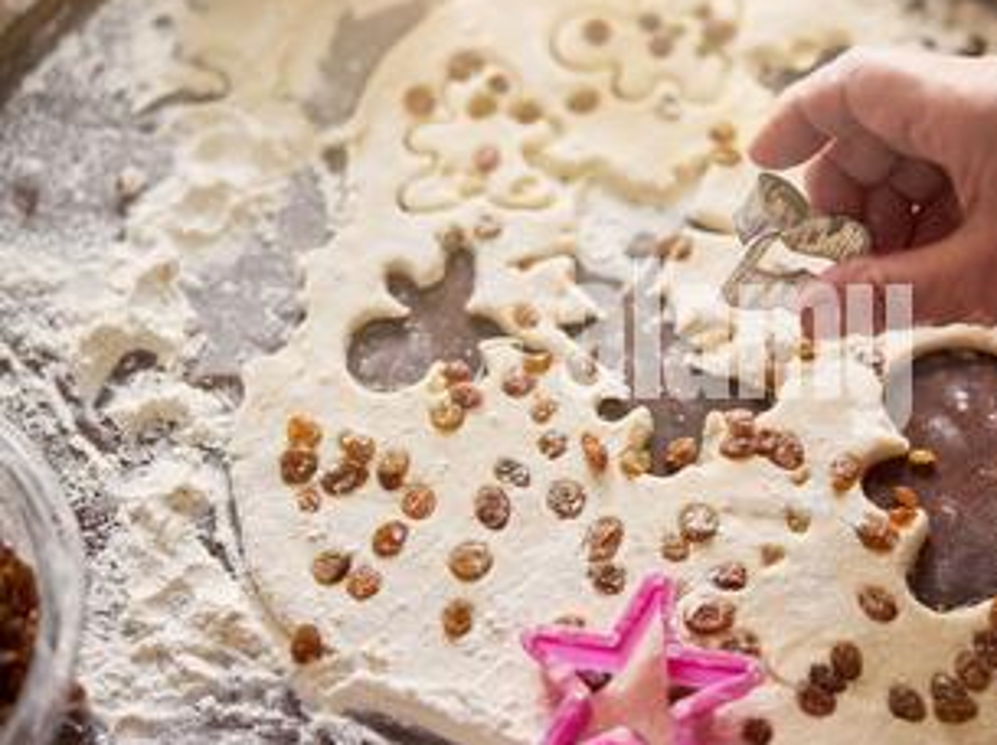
<question>Checking: how far is the pink star cookie cutter at (616, 658) from my camera right now, in m?</question>
<answer>0.788</answer>
<question>Give the 3D distance separating the pink star cookie cutter at (616, 658) and point (344, 397). [m]</question>
<answer>0.144</answer>
<question>What is the depth value of point (125, 269), in m?</question>
<answer>0.882</answer>
<question>Can you tell if point (903, 544) is more than 1 metre away from the camera?</question>
<answer>No</answer>
<question>Say the depth of point (344, 397). [m]</question>
<answer>0.851</answer>
